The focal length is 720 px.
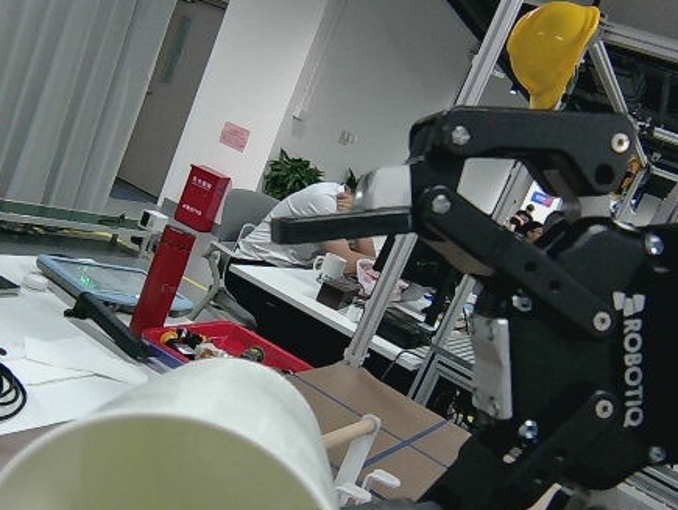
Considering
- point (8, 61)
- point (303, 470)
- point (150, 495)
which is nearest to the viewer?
point (303, 470)

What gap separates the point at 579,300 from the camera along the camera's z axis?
0.206m

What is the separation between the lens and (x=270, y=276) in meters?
2.424

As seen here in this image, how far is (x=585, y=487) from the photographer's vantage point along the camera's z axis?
22.2cm

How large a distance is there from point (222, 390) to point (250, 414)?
1.6 cm

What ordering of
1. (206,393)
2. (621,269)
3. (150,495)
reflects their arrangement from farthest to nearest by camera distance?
(621,269), (150,495), (206,393)

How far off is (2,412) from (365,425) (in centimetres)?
51.6

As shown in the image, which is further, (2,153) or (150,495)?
(2,153)

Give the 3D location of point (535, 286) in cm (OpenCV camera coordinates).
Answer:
(5.4, 0.9, 20.2)

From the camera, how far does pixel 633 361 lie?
219 millimetres

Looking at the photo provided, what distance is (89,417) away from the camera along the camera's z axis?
0.156 meters

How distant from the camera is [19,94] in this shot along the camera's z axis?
3.927 m

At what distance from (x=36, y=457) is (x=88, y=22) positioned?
4.397m

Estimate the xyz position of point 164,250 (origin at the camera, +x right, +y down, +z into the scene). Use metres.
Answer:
(-0.326, -0.009, 1.337)

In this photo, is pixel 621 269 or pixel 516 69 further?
pixel 516 69

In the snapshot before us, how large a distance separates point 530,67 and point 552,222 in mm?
1704

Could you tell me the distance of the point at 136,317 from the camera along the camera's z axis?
135.1 cm

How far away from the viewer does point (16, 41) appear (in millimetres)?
3795

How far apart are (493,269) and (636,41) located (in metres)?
1.791

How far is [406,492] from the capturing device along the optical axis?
3.287 ft

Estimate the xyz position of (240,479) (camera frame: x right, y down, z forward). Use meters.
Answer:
(-0.028, 0.065, 0.205)

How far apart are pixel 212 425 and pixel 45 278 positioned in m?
1.396

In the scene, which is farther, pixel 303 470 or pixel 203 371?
pixel 203 371
